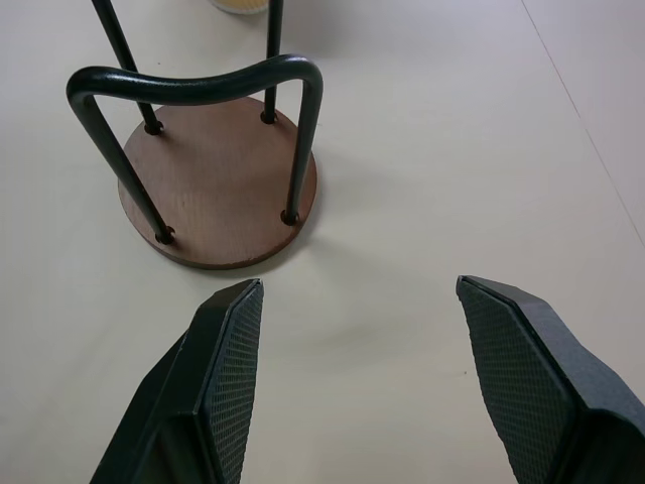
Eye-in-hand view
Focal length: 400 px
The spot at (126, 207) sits twenty-one centimetres from the camera.
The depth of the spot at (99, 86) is ten centimetres.
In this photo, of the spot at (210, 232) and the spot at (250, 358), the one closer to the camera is the spot at (250, 358).
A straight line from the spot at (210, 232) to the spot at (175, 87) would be eleven centimetres long.
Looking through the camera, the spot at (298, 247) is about twenty-two centimetres away.
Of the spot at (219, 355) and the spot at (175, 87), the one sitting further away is the spot at (175, 87).
